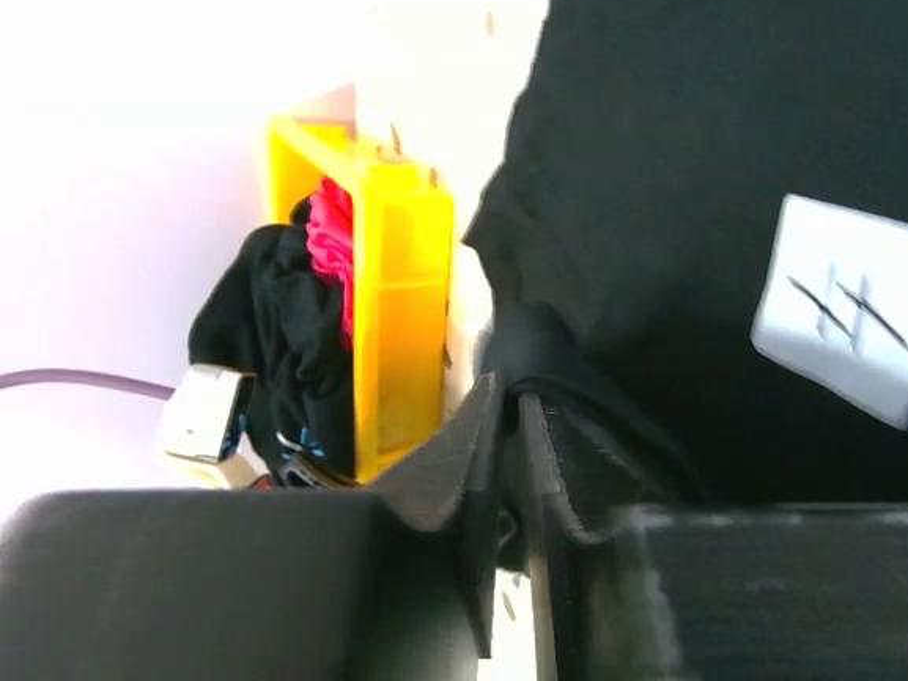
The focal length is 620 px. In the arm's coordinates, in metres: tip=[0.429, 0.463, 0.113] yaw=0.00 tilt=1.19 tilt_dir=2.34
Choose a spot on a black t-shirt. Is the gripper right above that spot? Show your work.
Black t-shirt: at (740, 101)
Spot straight below the gripper: (763, 349)
Offset right in the picture ~ -0.009 m
Offset up in the picture ~ 0.076 m
Picture right, in the arm's axes = (cos(yaw), sin(yaw)) = (cos(0.00), sin(0.00)) = (1.000, 0.000)
Picture up, in the arm's axes = (-sin(yaw), cos(yaw)) = (0.000, 1.000)
Move = offset right * picture right + offset up * picture up = -0.009 * (1.000, 0.000) + 0.076 * (0.000, 1.000) = (-0.009, 0.076) m
Target = tip + move = (0.429, 0.463) + (-0.009, 0.076) = (0.420, 0.539) m
Length of the move = sqrt((-0.009)**2 + 0.076**2) = 0.077 m
Lined up (within 0.02 m)? 0.077 >= 0.02, so no
